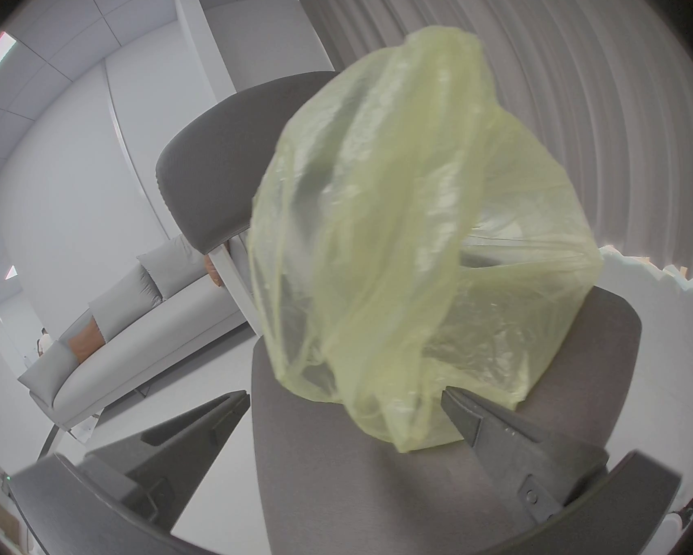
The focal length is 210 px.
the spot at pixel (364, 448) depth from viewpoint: 12.3 cm
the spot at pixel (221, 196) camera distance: 24.9 cm
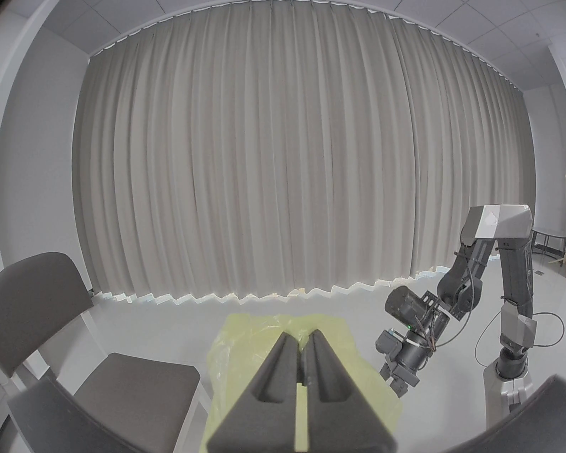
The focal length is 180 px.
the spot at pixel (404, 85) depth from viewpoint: 122.9 cm
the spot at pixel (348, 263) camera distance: 147.9 cm
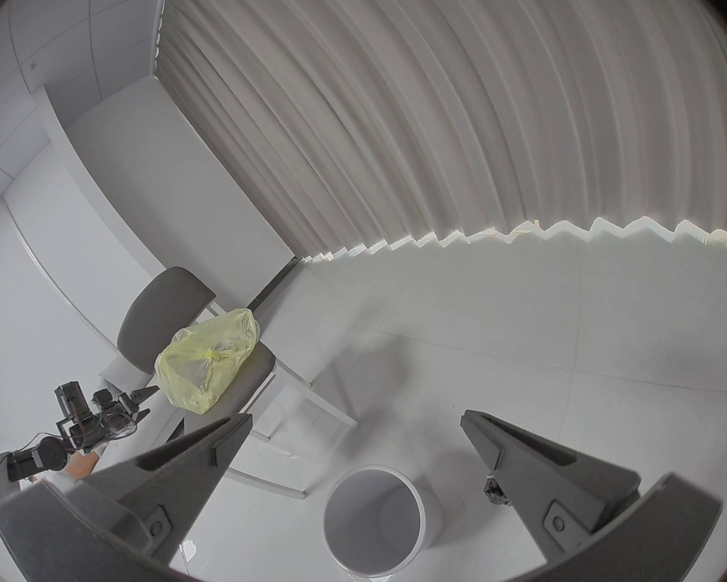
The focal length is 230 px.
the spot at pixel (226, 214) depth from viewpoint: 208.6 cm
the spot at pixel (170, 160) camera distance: 165.1 cm
